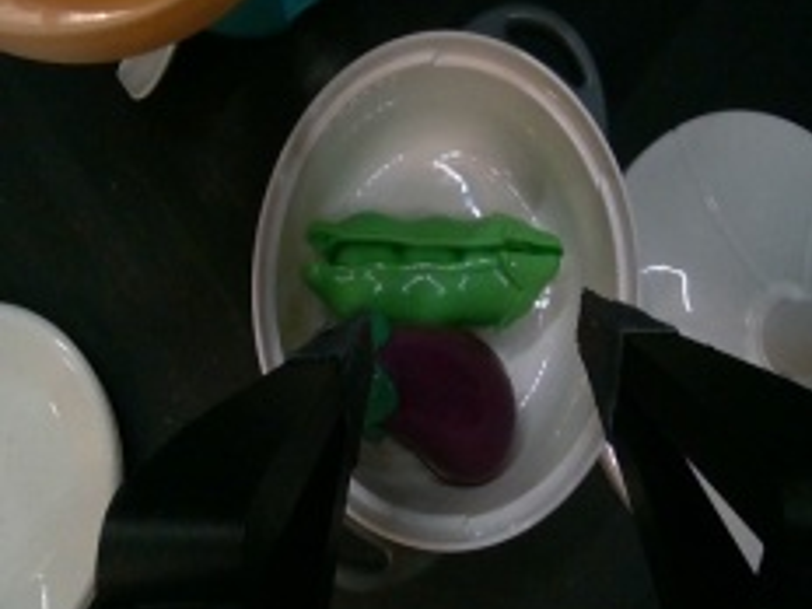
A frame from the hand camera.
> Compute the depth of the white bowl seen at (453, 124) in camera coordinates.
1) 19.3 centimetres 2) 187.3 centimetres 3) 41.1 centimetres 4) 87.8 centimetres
1) 19.3 centimetres
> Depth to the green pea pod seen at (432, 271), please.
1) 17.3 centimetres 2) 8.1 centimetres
1) 17.3 centimetres
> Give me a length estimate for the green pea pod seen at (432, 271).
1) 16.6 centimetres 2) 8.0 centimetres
2) 8.0 centimetres
